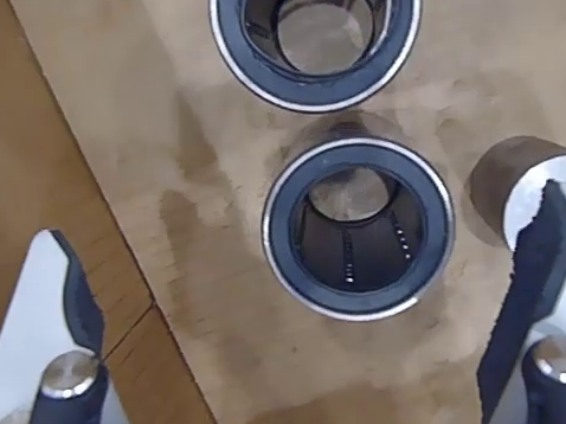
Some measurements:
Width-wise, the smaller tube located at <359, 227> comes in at 2.0 inches.
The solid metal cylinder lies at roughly 6.8 inches from the camera.
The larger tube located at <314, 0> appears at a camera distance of 7.7 inches.
